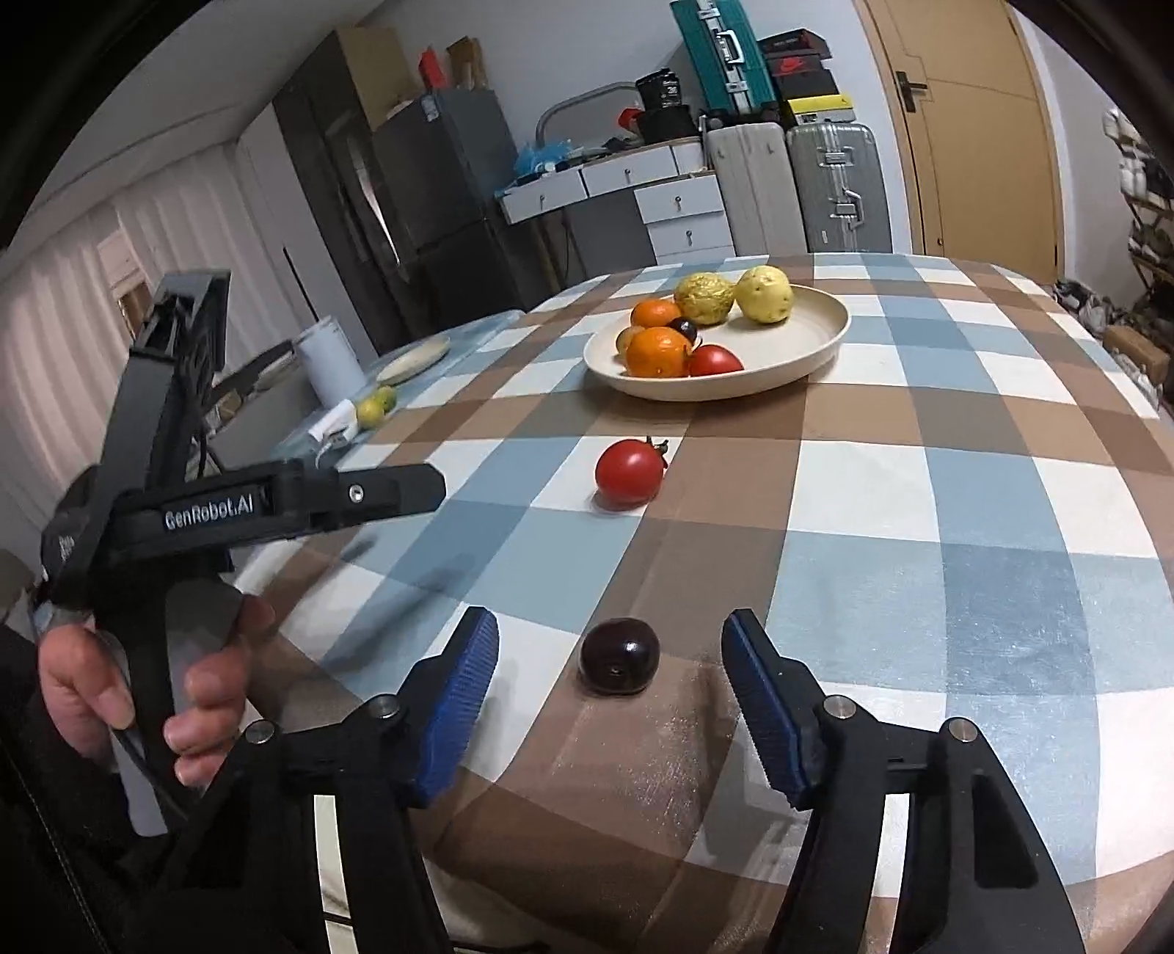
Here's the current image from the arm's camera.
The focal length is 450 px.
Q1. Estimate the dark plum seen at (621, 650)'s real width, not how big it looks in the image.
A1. About 2.6cm.

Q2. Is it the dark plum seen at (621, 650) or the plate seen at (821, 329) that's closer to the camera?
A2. The dark plum.

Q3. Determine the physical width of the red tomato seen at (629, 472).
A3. About 3.1cm.

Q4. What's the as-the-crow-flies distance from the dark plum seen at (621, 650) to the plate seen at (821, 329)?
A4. About 28.8cm.

